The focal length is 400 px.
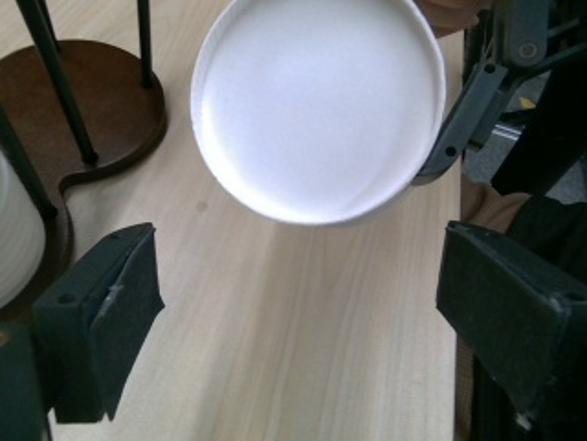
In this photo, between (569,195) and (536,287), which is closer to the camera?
(536,287)

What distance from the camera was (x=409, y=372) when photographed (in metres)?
0.200

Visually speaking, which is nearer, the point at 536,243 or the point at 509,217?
the point at 536,243

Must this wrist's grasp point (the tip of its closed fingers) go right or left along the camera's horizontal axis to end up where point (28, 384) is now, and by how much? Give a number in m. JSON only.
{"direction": "left", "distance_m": 0.036}

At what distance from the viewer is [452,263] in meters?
0.096

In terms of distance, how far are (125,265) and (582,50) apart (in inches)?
5.59

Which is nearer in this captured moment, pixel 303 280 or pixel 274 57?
pixel 274 57

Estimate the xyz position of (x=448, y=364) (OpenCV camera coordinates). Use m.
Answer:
(0.077, 0.073, 0.206)

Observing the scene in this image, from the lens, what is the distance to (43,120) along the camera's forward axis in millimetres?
211

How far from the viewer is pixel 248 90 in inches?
5.41

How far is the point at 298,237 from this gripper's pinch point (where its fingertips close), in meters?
0.109

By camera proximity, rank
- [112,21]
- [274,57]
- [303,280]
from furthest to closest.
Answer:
[112,21] → [303,280] → [274,57]

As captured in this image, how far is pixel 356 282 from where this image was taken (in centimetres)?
21.9

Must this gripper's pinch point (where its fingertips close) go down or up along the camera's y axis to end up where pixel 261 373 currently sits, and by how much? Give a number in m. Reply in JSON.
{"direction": "down", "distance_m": 0.063}

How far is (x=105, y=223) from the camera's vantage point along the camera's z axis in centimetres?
20.1

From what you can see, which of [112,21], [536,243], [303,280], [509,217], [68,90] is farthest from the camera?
[509,217]

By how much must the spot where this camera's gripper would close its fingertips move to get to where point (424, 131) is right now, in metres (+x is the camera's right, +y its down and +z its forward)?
(0.041, -0.036, 0.015)

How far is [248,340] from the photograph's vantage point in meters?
0.189

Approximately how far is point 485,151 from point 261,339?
1235 mm

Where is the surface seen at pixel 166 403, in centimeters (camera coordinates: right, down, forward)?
(-5.5, 7.9, 16.8)

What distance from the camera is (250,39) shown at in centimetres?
13.8

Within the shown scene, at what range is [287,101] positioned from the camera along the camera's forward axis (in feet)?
0.444

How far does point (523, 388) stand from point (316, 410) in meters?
0.126

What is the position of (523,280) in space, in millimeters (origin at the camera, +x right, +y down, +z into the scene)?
(41, 11, 74)

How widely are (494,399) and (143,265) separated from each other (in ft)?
0.884
